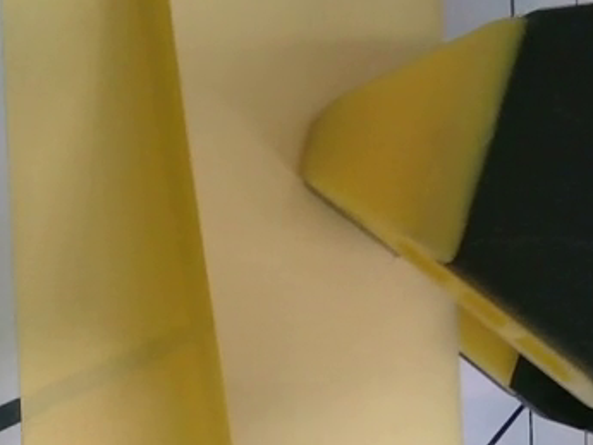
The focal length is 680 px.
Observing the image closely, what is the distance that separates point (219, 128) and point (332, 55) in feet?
0.093

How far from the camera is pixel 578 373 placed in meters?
0.085

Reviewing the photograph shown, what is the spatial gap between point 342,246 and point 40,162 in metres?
0.055

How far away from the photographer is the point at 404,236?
95 mm

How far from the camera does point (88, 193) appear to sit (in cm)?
11.9

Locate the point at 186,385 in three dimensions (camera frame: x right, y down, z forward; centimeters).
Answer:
(-2.2, 3.3, 13.6)

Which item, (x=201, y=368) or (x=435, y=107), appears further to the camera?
(x=201, y=368)

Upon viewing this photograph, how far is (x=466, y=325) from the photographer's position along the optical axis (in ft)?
0.571

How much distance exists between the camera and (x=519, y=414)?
0.981ft

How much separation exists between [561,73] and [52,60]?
7.8 cm

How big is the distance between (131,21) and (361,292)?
66mm

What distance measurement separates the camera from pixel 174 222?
13.5cm

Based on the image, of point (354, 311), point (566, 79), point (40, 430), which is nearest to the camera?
point (566, 79)

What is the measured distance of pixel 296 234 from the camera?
0.123 meters

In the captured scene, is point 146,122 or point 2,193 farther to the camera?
point 146,122

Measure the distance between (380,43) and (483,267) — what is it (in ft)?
0.207

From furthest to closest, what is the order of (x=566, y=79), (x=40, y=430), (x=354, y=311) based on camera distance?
(x=354, y=311) → (x=40, y=430) → (x=566, y=79)

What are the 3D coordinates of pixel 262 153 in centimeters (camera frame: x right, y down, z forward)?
(-0.6, -1.2, 11.9)

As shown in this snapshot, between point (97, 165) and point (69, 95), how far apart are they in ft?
0.040

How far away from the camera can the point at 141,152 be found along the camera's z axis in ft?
0.421

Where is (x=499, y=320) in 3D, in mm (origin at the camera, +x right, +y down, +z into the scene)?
(29, 14, 95)

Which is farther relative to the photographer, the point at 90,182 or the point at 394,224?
the point at 90,182

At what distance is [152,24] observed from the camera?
0.429 feet
